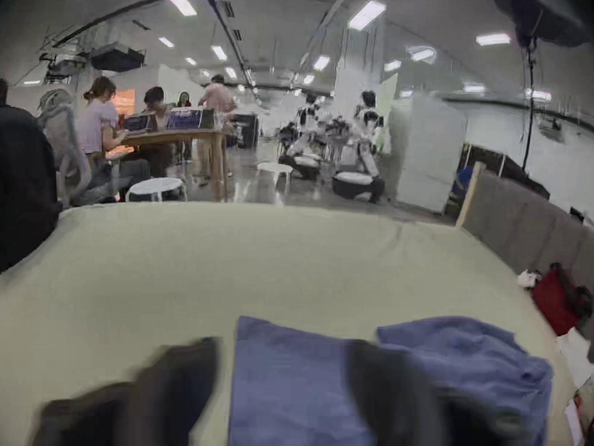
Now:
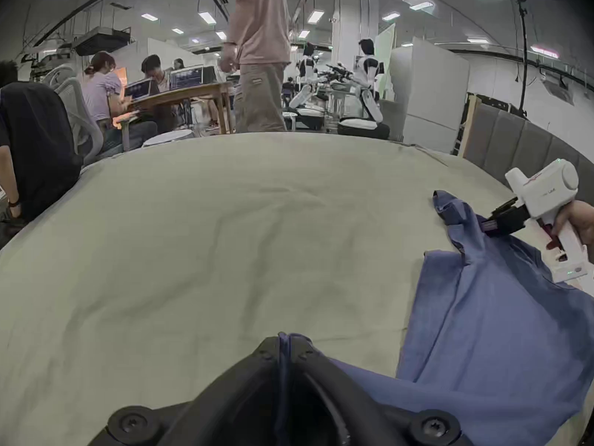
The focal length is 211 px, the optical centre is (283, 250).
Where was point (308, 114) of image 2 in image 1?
[304, 164]
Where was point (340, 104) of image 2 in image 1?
[337, 154]
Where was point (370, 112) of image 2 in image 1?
[366, 166]
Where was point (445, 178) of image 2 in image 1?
[448, 278]
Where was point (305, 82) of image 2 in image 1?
[304, 132]
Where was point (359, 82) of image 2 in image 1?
[358, 135]
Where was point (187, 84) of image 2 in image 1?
[185, 125]
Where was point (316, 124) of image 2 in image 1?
[311, 172]
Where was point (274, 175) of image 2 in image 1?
[254, 304]
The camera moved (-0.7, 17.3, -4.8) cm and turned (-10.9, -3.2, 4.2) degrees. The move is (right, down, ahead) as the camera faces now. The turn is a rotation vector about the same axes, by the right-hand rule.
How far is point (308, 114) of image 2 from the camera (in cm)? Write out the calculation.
Same point in image 1: (304, 164)
Lens distortion: too large to triangulate
Depth by eye: about 293.9 cm
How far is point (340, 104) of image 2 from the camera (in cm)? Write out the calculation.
Same point in image 1: (337, 154)
Lens distortion: too large to triangulate
Depth by eye: about 294.0 cm
